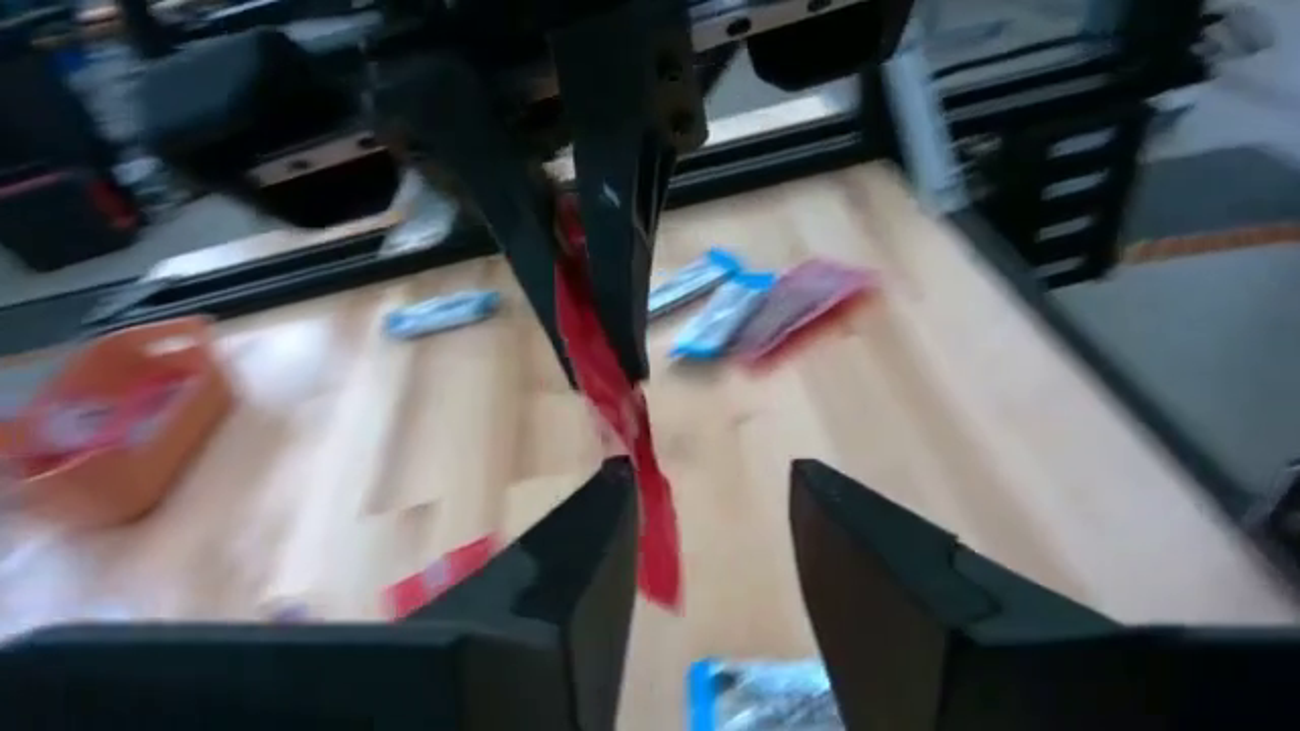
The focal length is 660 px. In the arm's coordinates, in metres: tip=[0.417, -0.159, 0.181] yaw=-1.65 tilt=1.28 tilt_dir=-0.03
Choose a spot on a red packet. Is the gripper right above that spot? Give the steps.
Red packet: pixel (819, 285)
Spot straight below the gripper: below the picture
Error right in the picture ≈ 0.074 m
Error up in the picture ≈ 0.311 m
Picture right, in the arm's axes = (cos(yaw), sin(yaw)) = (cos(-1.65), sin(-1.65)) = (-0.079, -0.997)
Picture up, in the arm's axes = (-sin(yaw), cos(yaw)) = (0.997, -0.079)
Move = error right * picture right + error up * picture up = 0.074 * (-0.079, -0.997) + 0.311 * (0.997, -0.079) = (0.304, -0.098) m
Goal = tip + move = (0.417, -0.159) + (0.304, -0.098) = (0.721, -0.257) m
Length of the move = sqrt(0.304^2 + (-0.098)^2) = 0.319 m
Lined up (within 0.02 m)? 0.319 >= 0.02, so no
